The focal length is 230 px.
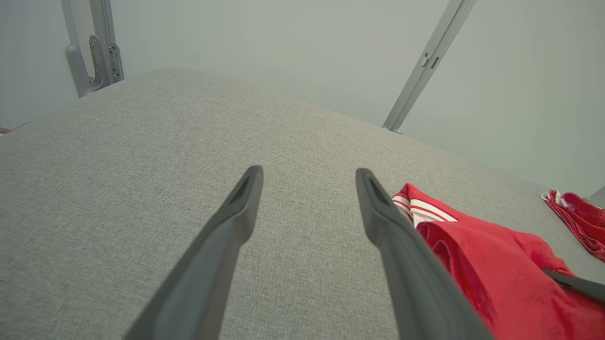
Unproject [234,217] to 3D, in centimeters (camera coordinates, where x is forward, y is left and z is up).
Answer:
(7.5, 2.2, -1.8)

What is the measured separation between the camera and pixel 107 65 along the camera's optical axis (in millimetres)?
730

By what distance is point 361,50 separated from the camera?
0.66 m

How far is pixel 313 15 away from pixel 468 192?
57.3 centimetres

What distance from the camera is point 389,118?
778 mm

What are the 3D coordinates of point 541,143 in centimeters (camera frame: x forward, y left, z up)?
(78.2, -84.6, 6.8)

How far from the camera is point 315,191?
0.868 feet

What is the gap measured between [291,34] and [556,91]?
0.83 m

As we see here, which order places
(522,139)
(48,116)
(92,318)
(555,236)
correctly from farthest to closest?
(522,139) > (555,236) > (48,116) > (92,318)

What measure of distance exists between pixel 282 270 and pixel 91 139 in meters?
0.24

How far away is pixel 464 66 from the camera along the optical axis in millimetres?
666

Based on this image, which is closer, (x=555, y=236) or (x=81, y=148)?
(x=81, y=148)

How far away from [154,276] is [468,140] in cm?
95.6

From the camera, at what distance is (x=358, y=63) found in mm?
683

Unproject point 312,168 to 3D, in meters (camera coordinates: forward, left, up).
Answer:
(0.294, -0.012, -0.007)

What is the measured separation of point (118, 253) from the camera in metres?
0.17

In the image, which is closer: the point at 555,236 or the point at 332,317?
the point at 332,317

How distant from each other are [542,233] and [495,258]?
20.8 cm

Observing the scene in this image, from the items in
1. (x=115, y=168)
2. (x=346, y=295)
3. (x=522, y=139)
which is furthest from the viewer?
(x=522, y=139)

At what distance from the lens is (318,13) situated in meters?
0.62

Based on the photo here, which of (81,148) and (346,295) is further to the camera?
(81,148)

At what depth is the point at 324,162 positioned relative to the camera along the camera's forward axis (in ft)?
1.02

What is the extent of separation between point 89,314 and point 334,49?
0.72 metres
